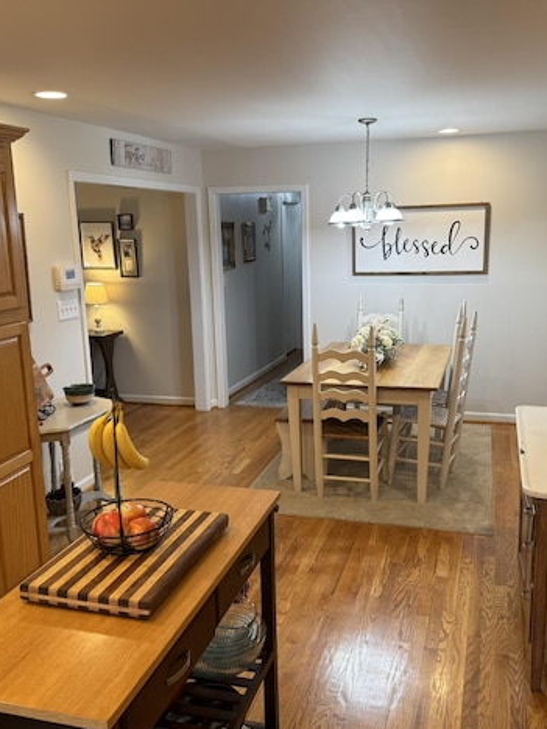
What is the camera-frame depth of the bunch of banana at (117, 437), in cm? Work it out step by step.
Edges: (112, 404), (144, 469)
Physical size across the line of sight ≈ 17.6 cm
Size in the image = √((144 - 112)² + (469 - 404)²) = 72 px
Focal length ≈ 680 px
Depth = focal length × physical size / size in the image = 680 × 17.6 / 72 = 166.2 cm
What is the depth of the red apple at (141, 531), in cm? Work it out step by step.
Edges: (141, 516), (141, 551)
Physical size across the line of sight ≈ 8.1 cm
Size in the image = 551 - 516 = 35 px
Depth = focal length × physical size / size in the image = 680 × 8.1 / 35 = 157.4 cm
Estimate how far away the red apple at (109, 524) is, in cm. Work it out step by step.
Edges: (114, 505), (114, 539)
Physical size across the line of sight ≈ 8.0 cm
Size in the image = 539 - 505 = 34 px
Depth = focal length × physical size / size in the image = 680 × 8.0 / 34 = 160.0 cm
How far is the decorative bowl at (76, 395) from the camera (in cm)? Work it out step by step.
Edges: (64, 393), (94, 393)
Physical size across the line of sight ≈ 17.2 cm
Size in the image = 94 - 64 = 30 px
Depth = focal length × physical size / size in the image = 680 × 17.2 / 30 = 389.9 cm
